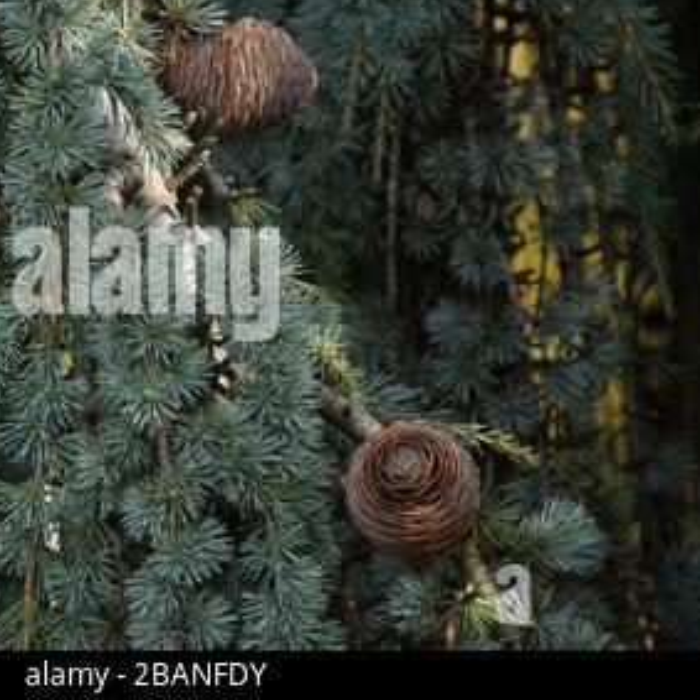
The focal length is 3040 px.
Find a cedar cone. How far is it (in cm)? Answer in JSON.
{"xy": [241, 77], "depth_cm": 117.9}
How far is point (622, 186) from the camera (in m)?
1.454
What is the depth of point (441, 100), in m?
1.438
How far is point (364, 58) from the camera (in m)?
1.398
